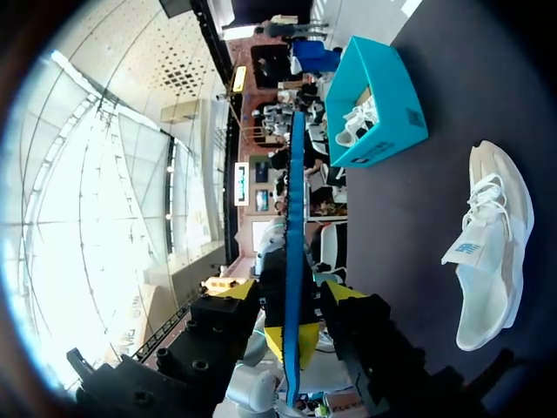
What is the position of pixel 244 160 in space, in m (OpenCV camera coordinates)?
(-1.768, -2.074, 6.751)

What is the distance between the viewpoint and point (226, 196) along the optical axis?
23.222ft

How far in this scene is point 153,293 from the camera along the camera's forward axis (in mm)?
3725

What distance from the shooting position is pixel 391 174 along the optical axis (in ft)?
1.586

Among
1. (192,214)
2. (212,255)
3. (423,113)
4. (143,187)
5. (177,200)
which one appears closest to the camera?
(423,113)

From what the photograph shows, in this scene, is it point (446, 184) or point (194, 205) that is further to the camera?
point (194, 205)

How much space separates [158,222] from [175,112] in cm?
385.1

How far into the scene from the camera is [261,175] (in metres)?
6.649

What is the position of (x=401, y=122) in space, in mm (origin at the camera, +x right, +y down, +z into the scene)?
(226, -187, 290)

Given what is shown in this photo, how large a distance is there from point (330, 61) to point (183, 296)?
722.2 cm

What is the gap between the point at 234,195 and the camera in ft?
23.058

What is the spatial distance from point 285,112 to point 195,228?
4.920 m

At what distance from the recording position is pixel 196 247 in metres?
6.009

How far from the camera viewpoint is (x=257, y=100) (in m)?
5.772

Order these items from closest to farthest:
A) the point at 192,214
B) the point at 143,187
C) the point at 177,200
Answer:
the point at 143,187, the point at 177,200, the point at 192,214

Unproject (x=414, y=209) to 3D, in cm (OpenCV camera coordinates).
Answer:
(30.9, -1.2, 38.2)

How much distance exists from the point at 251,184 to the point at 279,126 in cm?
284.5

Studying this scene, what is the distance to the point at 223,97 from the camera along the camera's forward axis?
5698mm

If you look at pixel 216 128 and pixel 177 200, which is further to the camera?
pixel 216 128

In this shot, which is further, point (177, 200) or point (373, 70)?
point (177, 200)

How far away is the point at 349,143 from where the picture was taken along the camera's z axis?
0.568m

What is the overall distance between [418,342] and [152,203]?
611.3 cm

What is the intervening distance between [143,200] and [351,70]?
5.758m
